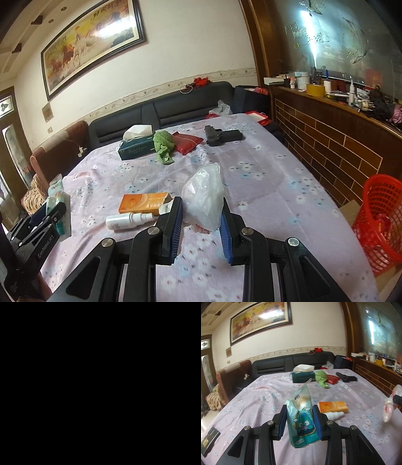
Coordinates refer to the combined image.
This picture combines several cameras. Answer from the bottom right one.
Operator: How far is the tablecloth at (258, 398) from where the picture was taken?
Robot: 15 inches
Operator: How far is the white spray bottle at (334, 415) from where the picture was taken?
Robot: 8 inches
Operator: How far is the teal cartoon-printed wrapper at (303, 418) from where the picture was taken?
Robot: 4 inches
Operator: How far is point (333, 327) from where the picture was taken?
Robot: 55 inches
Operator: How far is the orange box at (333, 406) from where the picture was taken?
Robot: 10 inches
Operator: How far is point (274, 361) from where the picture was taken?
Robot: 60 inches
